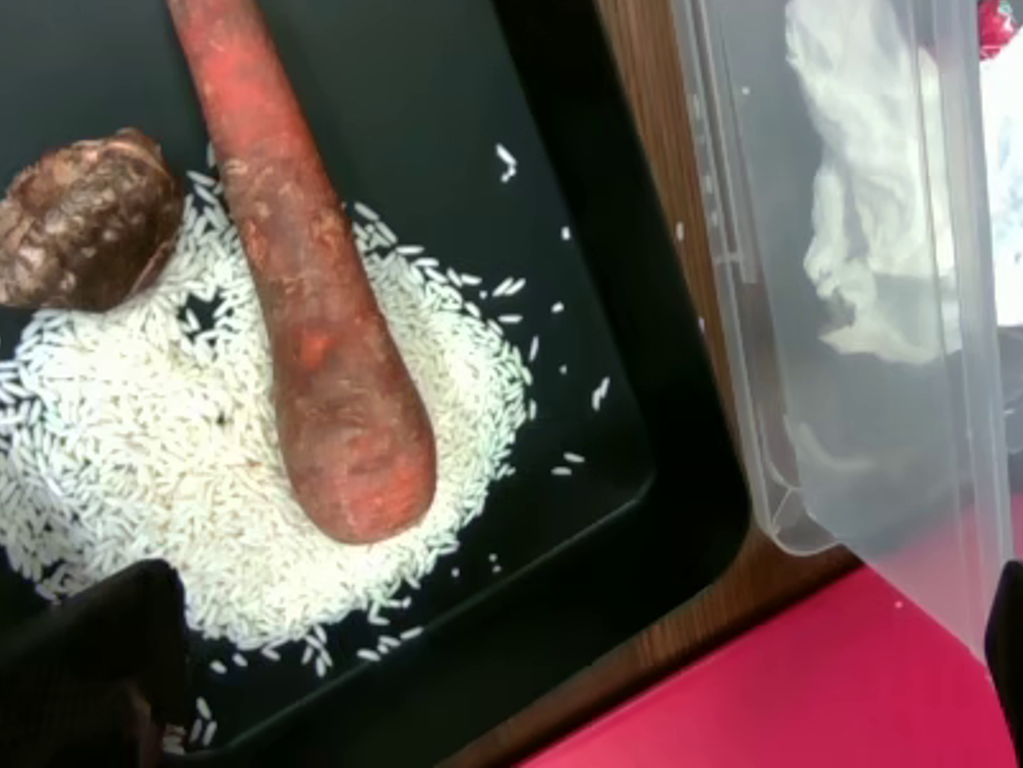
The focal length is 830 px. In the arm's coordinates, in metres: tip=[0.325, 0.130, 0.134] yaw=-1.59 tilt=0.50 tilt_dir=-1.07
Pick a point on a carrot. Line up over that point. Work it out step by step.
Carrot: pixel (350, 414)
Spot straight below the gripper: (384, 359)
Error right in the image ≈ -0.009 m
Error up in the image ≈ -0.011 m
Image right, in the arm's axes = (cos(yaw), sin(yaw)) = (cos(-1.59), sin(-1.59)) = (-0.019, -1.000)
Image up, in the arm's axes = (-sin(yaw), cos(yaw)) = (1.000, -0.019)
Move = error right * image right + error up * image up = -0.009 * (-0.019, -1.000) + (-0.011) * (1.000, -0.019) = (-0.011, 0.009) m
New position = tip + move = (0.325, 0.130) + (-0.011, 0.009) = (0.314, 0.139) m
Distance to move = sqrt((-0.011)^2 + 0.009^2) = 0.014 m
Lined up to begin with (within 0.02 m)? 0.014 < 0.02, so yes
